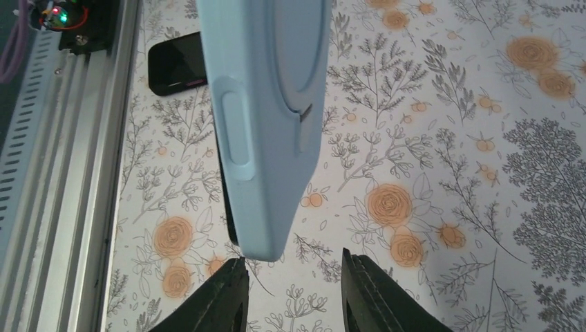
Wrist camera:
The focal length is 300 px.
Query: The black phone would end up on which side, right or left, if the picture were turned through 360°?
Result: left
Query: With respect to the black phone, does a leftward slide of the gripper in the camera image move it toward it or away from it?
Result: toward it
